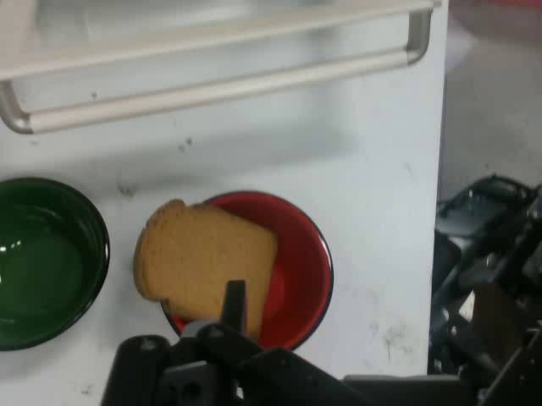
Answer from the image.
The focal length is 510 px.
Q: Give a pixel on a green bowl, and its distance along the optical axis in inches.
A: (46,263), 20.2 inches
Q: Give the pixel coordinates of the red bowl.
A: (301,275)
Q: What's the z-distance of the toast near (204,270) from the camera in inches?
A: 18.3 inches
